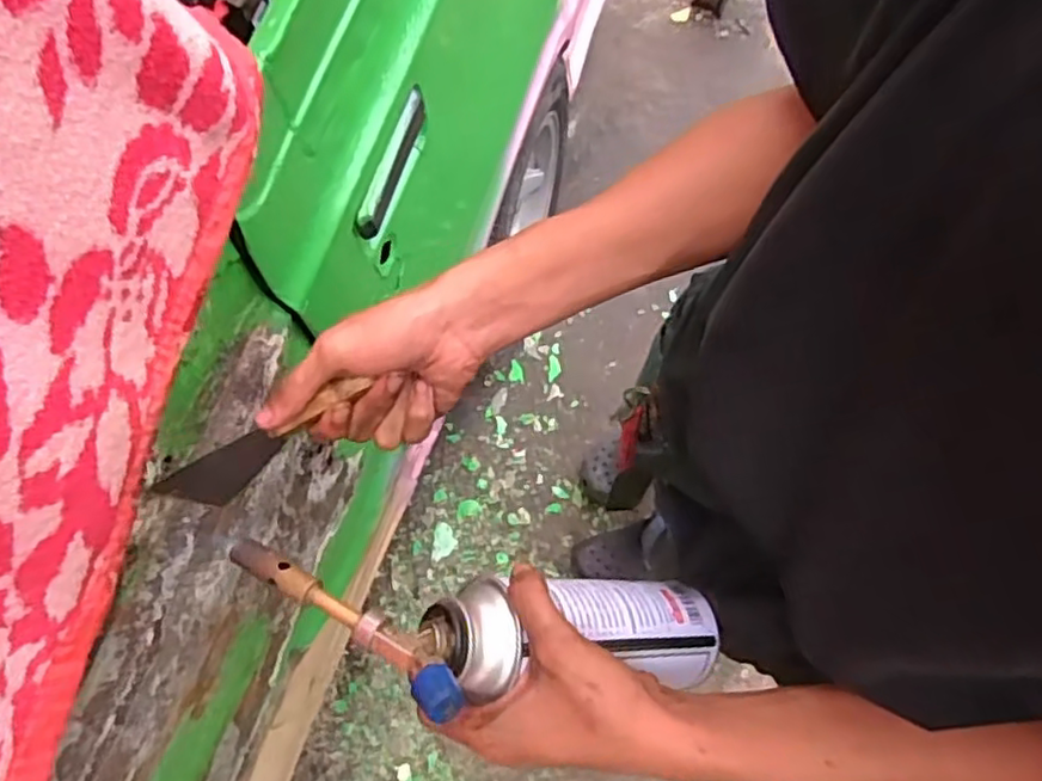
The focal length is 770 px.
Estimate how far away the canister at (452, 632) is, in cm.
41.0
